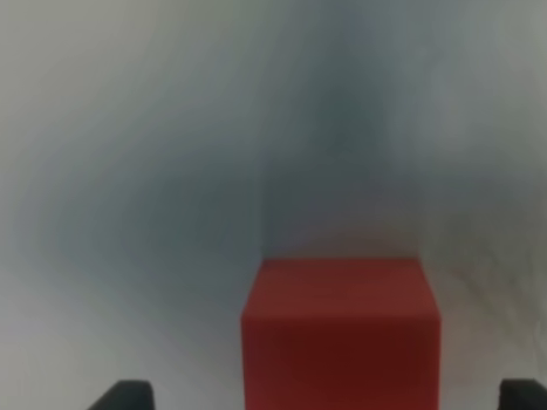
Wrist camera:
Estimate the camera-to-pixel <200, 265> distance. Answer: Approx. 193 mm
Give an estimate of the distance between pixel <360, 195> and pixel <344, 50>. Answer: Approx. 36 mm
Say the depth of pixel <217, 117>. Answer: Approx. 184 mm
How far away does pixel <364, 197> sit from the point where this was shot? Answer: Approx. 184 mm
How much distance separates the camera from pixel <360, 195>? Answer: Approx. 184 mm
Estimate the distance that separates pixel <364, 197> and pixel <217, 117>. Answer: Approx. 43 mm
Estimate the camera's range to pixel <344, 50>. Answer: Approx. 177 mm
